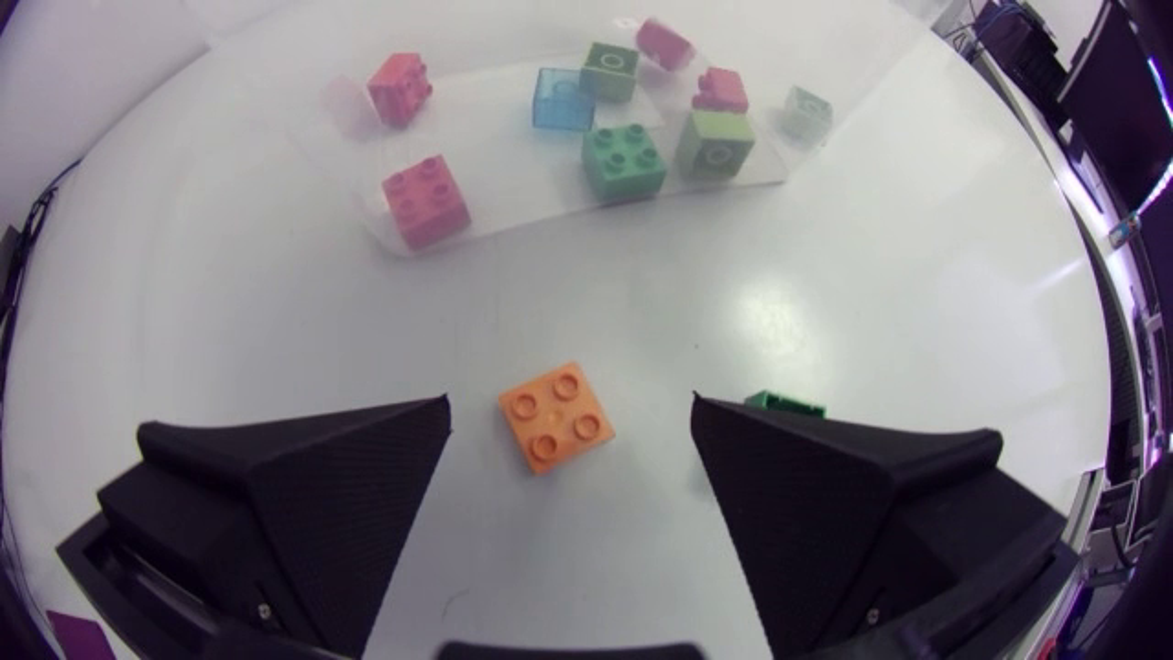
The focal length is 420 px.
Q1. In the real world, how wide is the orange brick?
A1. 3.3 cm.

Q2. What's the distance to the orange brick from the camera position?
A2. 14.1 cm.

